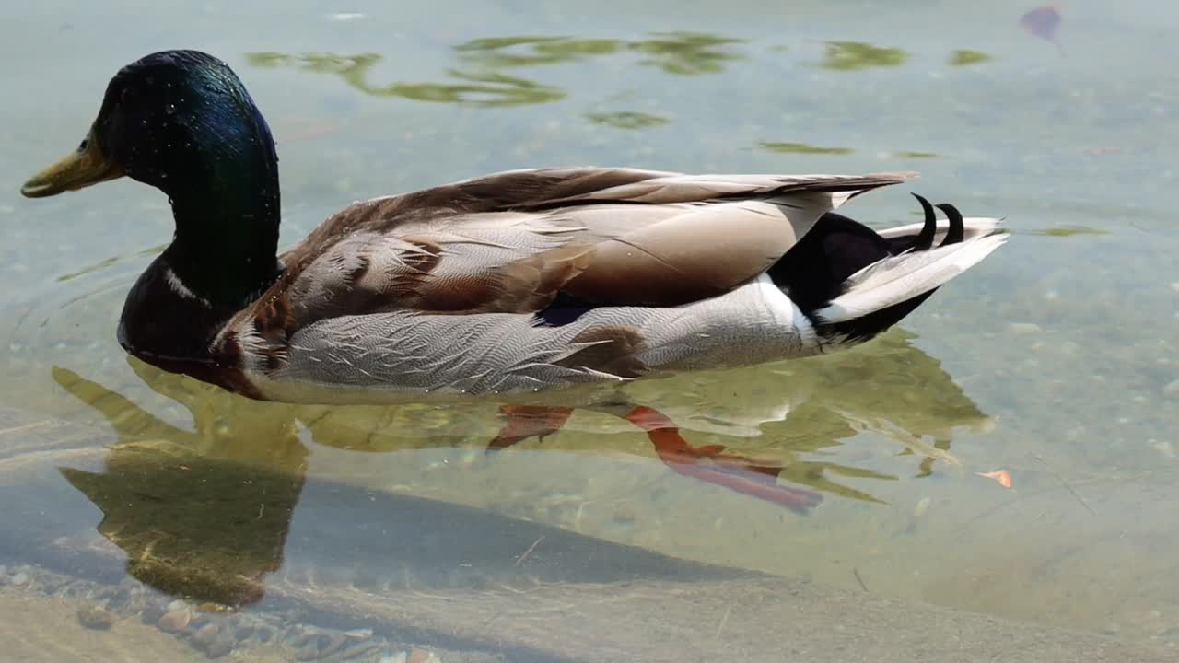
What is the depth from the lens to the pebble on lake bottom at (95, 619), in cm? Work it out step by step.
Opposite edges: (77, 614), (113, 621)
True size parallel to the image plane ≈ 10.4 cm
Apparent size = √((113 - 77)² + (621 - 614)²) = 37 px
Focal length ≈ 1450 px
Distance from the camera = focal length · true size / apparent size = 1450 · 10.4 / 37 = 407.6 cm
